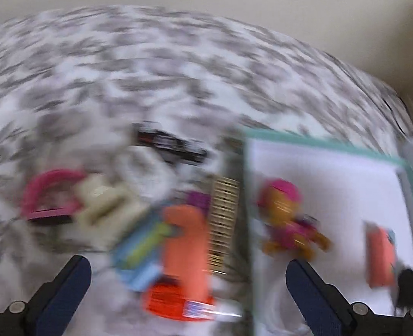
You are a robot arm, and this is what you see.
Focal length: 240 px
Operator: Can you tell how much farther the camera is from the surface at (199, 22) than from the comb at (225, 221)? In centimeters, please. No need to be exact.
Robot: 18 cm
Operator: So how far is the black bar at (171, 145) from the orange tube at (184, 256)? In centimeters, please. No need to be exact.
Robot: 9 cm
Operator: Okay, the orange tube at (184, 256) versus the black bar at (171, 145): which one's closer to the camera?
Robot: The orange tube
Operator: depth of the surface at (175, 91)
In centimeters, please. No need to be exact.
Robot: 27 cm
